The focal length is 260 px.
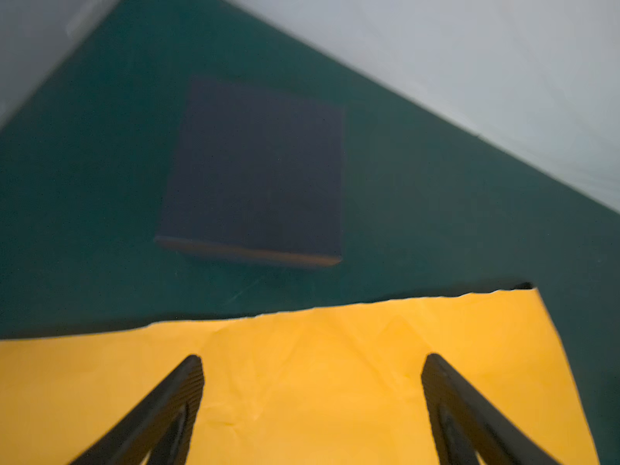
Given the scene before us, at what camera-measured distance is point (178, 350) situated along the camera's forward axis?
223 mm

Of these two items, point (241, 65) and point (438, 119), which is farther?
point (438, 119)

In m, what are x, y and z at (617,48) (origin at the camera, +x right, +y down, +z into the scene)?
(0.284, -0.159, 0.232)

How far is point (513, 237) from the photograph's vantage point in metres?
0.338

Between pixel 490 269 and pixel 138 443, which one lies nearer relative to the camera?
pixel 138 443

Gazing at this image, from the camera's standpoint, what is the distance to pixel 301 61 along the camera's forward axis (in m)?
0.338

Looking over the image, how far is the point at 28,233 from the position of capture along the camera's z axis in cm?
22.4

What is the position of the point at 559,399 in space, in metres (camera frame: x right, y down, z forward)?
(0.276, 0.173, 0.286)

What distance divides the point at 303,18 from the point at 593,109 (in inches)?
13.61

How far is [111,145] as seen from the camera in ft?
0.851

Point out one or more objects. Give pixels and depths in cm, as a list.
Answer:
- gift box [254, 169]: 20.3 cm

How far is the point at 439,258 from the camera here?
0.302 m

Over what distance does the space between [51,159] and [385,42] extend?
0.359m

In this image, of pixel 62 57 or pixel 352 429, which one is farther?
pixel 62 57

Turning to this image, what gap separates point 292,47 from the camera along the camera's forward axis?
341mm

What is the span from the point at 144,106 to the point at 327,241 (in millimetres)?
246

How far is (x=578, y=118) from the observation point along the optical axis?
298 millimetres

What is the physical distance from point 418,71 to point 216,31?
25.5cm
